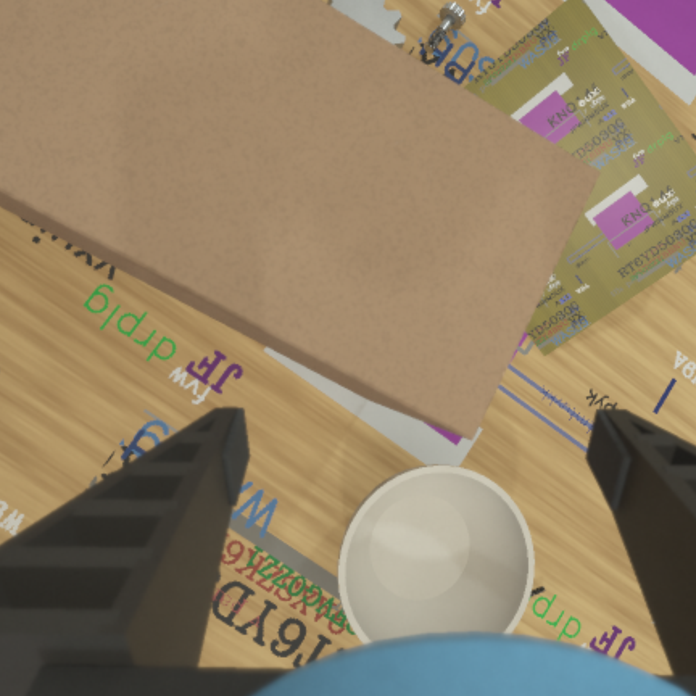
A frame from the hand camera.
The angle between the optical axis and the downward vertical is 9 degrees.
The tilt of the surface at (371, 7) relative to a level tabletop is 0 degrees.
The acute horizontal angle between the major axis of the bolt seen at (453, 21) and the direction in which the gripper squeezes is 55 degrees.
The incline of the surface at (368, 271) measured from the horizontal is 0 degrees.
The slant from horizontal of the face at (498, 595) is 64 degrees.
